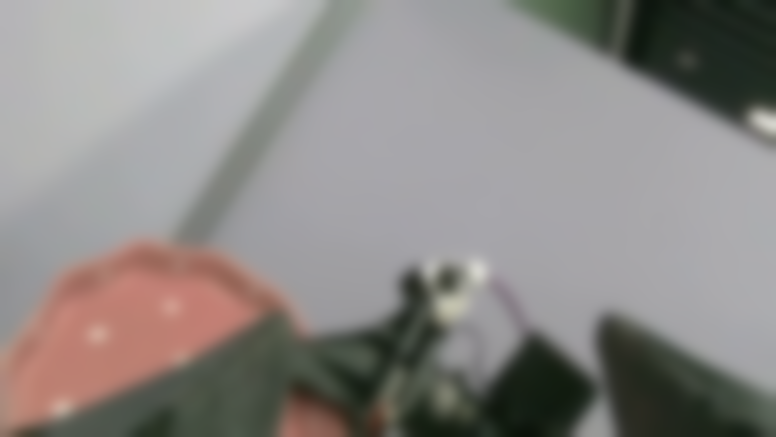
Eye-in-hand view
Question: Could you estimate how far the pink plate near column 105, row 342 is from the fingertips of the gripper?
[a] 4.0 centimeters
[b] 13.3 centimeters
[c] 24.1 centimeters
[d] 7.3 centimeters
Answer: [c] 24.1 centimeters

